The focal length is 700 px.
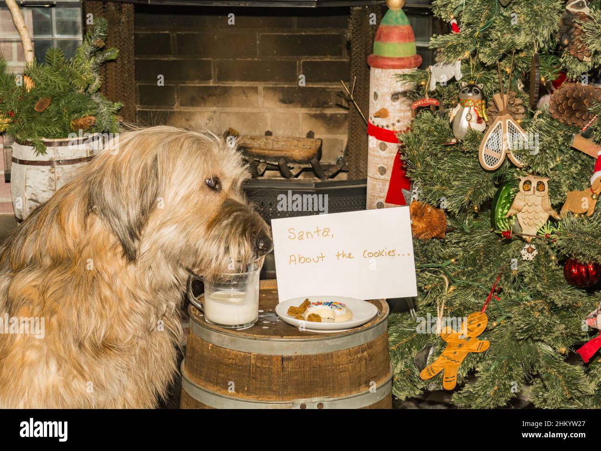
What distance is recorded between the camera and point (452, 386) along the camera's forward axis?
9.66 ft

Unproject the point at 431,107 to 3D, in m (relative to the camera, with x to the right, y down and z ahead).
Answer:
(0.56, -0.51, 3.02)

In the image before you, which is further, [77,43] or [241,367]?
[77,43]

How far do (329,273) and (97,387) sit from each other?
2.80 feet

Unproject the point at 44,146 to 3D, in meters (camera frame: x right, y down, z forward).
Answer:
(-1.49, -0.46, 4.08)

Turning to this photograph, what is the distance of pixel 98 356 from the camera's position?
2230 mm

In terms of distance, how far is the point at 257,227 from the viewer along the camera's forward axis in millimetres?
2217

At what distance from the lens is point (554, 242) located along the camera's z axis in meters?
2.68

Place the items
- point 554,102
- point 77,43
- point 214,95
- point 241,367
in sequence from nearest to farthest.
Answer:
1. point 241,367
2. point 554,102
3. point 77,43
4. point 214,95

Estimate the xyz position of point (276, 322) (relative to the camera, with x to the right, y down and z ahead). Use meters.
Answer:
(-0.08, 0.31, 2.25)

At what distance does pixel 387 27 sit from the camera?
3.52 meters

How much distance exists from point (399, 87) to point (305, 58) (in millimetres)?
2134

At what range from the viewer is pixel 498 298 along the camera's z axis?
2912mm

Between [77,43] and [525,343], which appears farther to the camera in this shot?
[77,43]

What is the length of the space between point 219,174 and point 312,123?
3.51 metres

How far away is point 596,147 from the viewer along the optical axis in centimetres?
248

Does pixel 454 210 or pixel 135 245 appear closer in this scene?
pixel 135 245

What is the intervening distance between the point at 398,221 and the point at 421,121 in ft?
2.17

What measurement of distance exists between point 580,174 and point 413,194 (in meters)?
0.72

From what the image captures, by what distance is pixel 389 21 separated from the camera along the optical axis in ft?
11.5

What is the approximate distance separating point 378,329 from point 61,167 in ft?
8.63

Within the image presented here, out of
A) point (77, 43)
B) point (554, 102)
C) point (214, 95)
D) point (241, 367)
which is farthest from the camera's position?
point (214, 95)

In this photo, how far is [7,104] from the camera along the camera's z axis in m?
4.22
